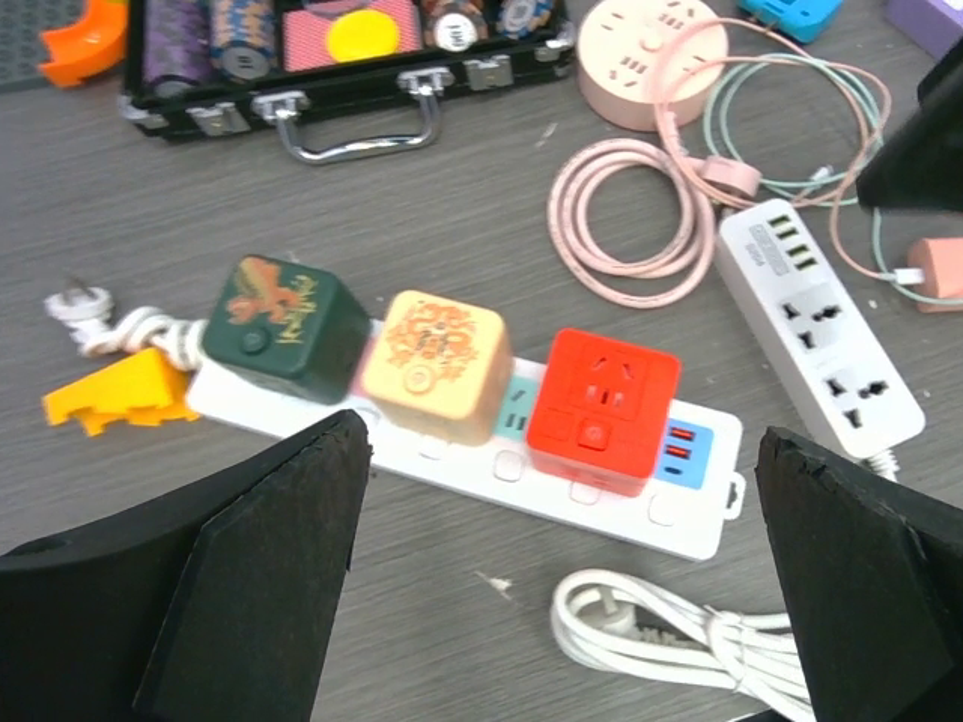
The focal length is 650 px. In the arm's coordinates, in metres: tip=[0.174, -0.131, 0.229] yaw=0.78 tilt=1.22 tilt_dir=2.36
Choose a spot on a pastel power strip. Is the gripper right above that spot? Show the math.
Pastel power strip: at (671, 518)
Going straight down, the gripper lands at: (576, 536)
Gap right in the image ≈ 0.049 m
Gap up in the image ≈ 0.005 m
Image right, in the arm's axes = (cos(yaw), sin(yaw)) = (cos(0.78), sin(0.78)) = (0.711, 0.703)
Image up, in the arm's axes = (-sin(yaw), cos(yaw)) = (-0.703, 0.711)
Move = gap right × image right + gap up × image up = 0.049 × (0.711, 0.703) + 0.005 × (-0.703, 0.711) = (0.031, 0.038) m
New position = tip + move = (0.174, -0.131) + (0.031, 0.038) = (0.205, -0.093) m
Distance to move = √(0.031² + 0.038²) = 0.049 m
Lined up (within 0.02 m)? 0.049 ≥ 0.02, so no
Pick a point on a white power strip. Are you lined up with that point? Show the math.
White power strip: at (853, 399)
Going straight down, the gripper lands at: (576, 536)
Gap right in the image ≈ 0.150 m
Gap up in the image ≈ 0.068 m
Image right, in the arm's axes = (cos(yaw), sin(yaw)) = (cos(0.78), sin(0.78)) = (0.711, 0.703)
Image up, in the arm's axes = (-sin(yaw), cos(yaw)) = (-0.703, 0.711)
Move = gap right × image right + gap up × image up = 0.150 × (0.711, 0.703) + 0.068 × (-0.703, 0.711) = (0.059, 0.154) m
New position = tip + move = (0.174, -0.131) + (0.059, 0.154) = (0.233, 0.023) m
Distance to move = √(0.059² + 0.154²) = 0.165 m
Lined up (within 0.02 m)? 0.165 ≥ 0.02, so no
